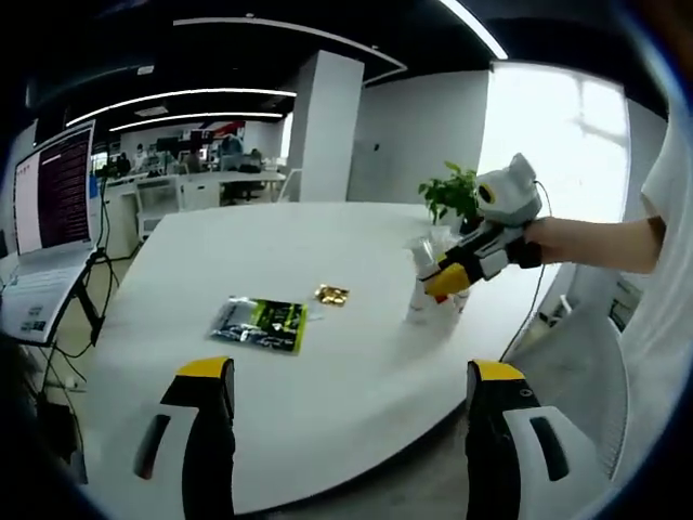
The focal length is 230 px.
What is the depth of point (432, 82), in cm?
231.7
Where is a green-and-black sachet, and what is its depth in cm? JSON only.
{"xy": [260, 323], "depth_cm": 35.7}
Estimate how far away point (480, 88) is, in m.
1.836
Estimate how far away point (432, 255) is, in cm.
24.5
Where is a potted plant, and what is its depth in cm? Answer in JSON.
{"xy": [450, 196], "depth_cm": 98.6}
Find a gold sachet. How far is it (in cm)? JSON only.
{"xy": [332, 294], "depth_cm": 47.4}
